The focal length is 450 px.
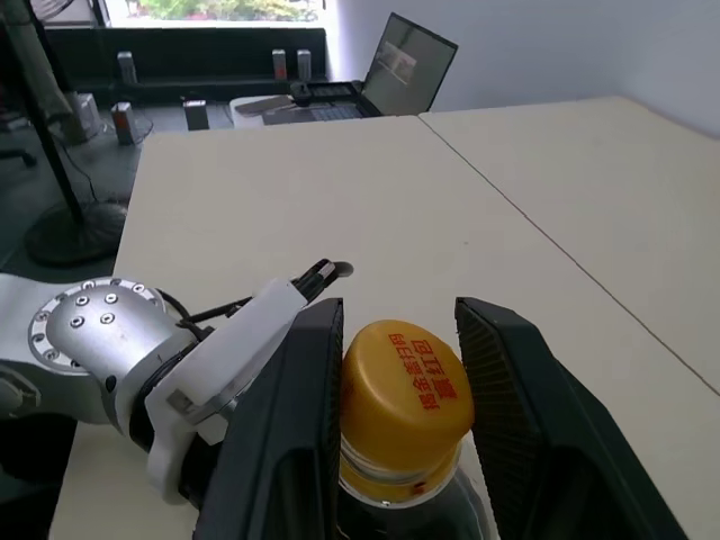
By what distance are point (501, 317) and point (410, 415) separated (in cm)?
2.6

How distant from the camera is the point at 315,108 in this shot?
3.369 ft

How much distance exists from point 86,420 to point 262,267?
0.617 ft

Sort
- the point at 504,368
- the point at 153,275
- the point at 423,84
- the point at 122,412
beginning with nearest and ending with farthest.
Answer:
the point at 504,368
the point at 122,412
the point at 153,275
the point at 423,84

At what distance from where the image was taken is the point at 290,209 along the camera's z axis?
458mm

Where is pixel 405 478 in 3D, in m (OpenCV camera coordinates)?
(0.010, 0.041, 0.088)

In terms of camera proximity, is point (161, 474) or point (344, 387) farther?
point (161, 474)

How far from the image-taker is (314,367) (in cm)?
7.1

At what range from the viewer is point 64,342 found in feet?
0.658

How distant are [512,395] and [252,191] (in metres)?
0.450

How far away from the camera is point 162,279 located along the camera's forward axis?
365mm

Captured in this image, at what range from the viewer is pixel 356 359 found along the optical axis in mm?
86

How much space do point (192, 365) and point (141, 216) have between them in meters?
0.353

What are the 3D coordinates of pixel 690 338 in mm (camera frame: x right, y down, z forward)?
(258, 51, 337)

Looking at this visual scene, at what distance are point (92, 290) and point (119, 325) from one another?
3.1 centimetres

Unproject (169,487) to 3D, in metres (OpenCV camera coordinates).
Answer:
(-0.071, 0.084, 0.170)

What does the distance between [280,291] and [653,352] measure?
306 millimetres

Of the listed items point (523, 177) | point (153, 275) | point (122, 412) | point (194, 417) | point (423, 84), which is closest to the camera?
point (194, 417)

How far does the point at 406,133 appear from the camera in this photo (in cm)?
63.1

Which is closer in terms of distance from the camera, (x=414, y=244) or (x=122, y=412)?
(x=122, y=412)

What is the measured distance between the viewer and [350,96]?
107.5 cm

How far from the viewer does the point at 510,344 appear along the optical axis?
0.076 metres

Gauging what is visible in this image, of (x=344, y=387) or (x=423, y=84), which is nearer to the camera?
(x=344, y=387)
